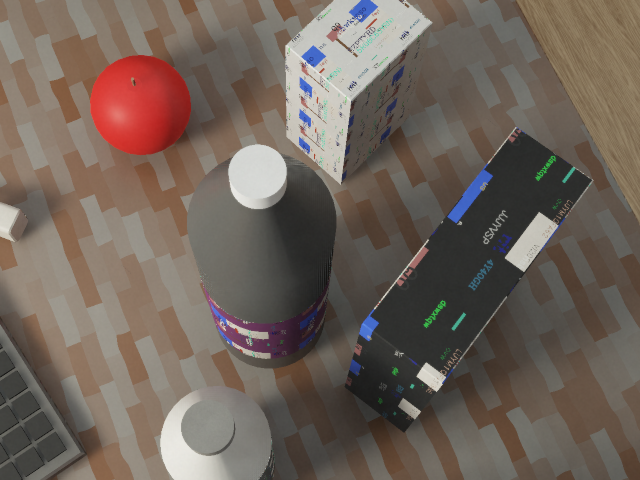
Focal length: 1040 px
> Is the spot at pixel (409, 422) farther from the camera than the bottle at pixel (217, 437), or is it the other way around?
spot at pixel (409, 422)
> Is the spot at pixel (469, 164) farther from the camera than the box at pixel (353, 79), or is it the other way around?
spot at pixel (469, 164)
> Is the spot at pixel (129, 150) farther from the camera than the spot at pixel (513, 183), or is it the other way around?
spot at pixel (129, 150)
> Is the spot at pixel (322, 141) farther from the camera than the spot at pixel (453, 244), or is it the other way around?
spot at pixel (322, 141)
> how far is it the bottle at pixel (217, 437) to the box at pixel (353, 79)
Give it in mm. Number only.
272
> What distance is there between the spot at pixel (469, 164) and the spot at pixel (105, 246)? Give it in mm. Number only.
310
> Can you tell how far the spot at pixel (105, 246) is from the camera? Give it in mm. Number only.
847
